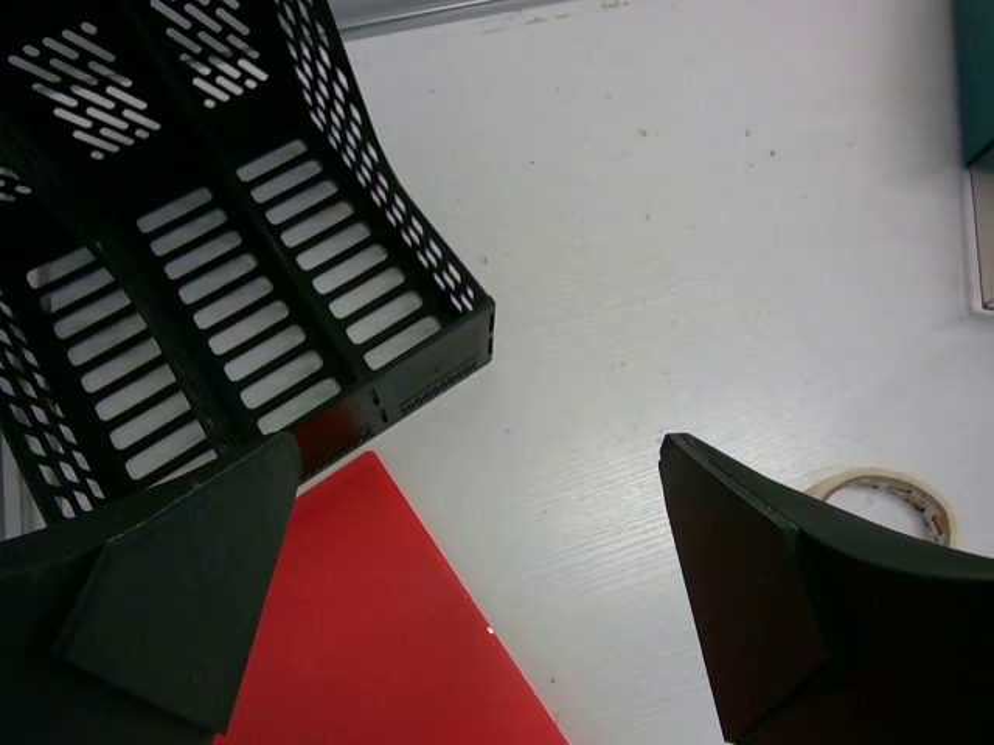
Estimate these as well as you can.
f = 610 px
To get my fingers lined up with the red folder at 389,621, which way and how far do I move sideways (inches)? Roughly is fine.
left by 2

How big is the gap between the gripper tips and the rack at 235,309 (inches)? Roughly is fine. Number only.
13

